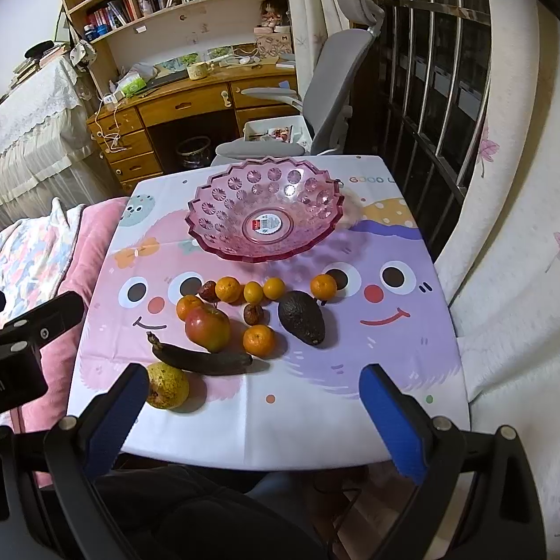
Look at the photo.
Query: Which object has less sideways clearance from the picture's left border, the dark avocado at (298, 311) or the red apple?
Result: the red apple
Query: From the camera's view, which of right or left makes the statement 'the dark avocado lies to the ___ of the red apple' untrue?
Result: left
